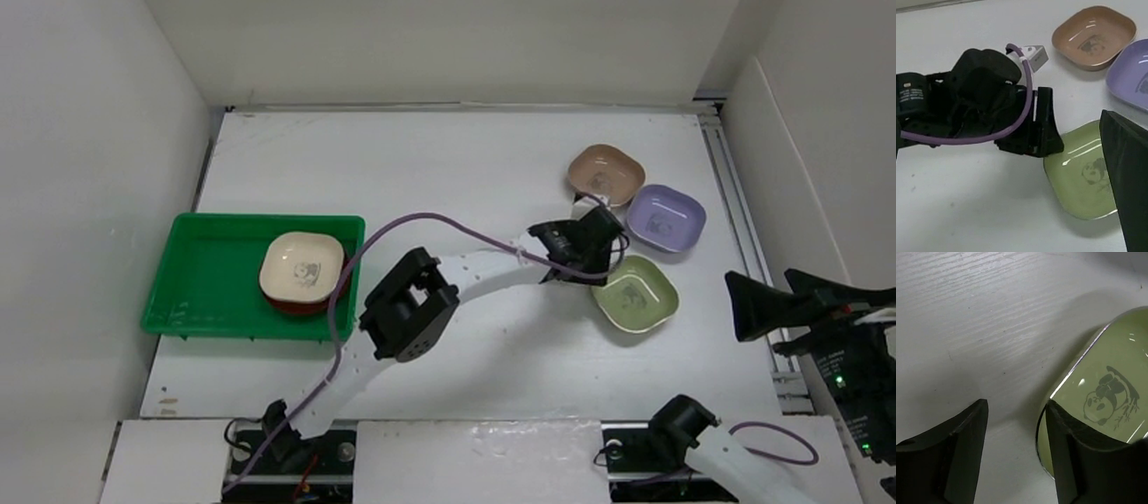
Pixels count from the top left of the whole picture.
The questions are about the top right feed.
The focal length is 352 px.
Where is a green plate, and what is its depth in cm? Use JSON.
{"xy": [1089, 170], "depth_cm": 54.0}
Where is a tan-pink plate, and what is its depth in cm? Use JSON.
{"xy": [1093, 37], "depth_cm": 71.3}
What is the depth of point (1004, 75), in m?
0.39
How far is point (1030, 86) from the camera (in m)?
0.45
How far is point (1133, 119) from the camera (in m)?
0.58
